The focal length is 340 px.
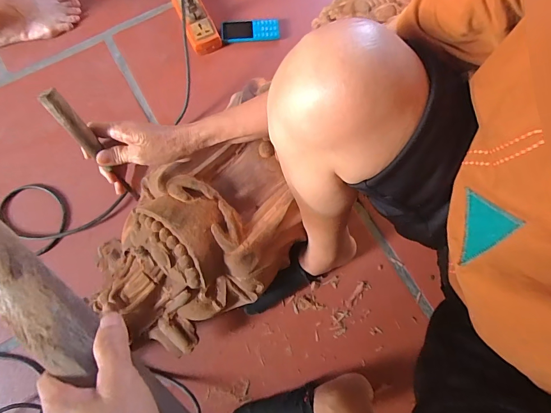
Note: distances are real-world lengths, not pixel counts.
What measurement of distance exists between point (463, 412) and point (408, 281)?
37.5 cm

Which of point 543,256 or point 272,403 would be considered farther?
point 272,403

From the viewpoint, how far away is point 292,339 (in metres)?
0.604

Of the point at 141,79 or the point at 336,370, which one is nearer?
the point at 336,370

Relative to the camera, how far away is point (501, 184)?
287 mm

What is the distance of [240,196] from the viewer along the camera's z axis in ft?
1.757

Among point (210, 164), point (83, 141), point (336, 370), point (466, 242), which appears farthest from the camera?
point (336, 370)

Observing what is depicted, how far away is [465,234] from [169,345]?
45.9cm

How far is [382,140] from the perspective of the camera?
0.850 feet

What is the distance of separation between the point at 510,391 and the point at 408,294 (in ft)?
1.136

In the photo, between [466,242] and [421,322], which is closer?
[466,242]

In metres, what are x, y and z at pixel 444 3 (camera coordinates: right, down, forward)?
(0.129, -0.155, 0.259)

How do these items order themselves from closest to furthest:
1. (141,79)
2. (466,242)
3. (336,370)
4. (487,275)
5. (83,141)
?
1. (487,275)
2. (466,242)
3. (83,141)
4. (336,370)
5. (141,79)

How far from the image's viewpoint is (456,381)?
31.3 cm

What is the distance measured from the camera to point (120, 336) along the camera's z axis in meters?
0.258

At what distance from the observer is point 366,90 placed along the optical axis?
9.05 inches

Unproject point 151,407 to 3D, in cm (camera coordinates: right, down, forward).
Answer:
(-8.4, 13.5, 22.9)

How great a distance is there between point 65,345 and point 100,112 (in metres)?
0.627

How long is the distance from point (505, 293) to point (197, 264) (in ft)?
1.165

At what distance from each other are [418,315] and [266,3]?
764mm

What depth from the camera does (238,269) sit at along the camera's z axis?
0.489 meters

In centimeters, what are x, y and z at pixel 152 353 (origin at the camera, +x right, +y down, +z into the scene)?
(-21.4, 25.6, 59.3)

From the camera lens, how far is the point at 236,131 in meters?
0.431
